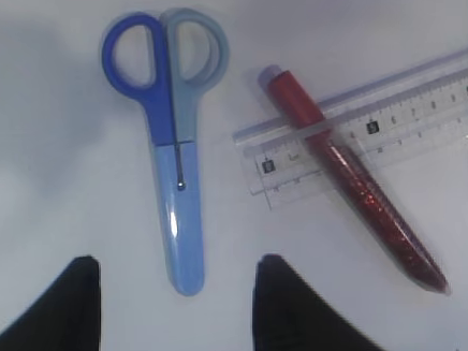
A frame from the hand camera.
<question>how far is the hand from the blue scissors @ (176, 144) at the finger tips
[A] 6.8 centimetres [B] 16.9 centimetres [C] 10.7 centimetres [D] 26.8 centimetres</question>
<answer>C</answer>
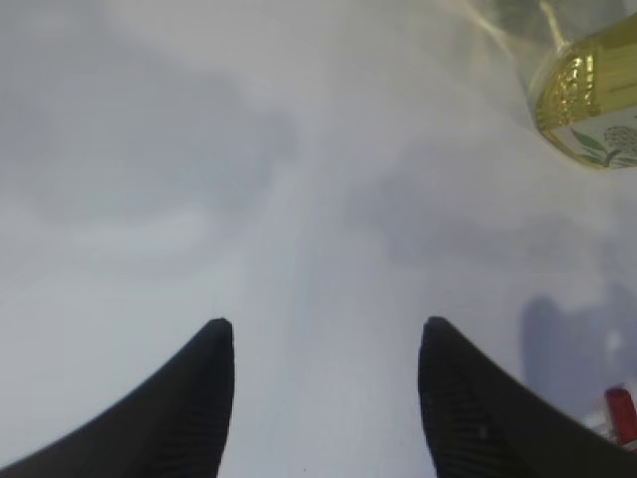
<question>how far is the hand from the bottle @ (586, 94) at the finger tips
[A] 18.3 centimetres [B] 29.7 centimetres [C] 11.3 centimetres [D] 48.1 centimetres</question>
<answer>A</answer>
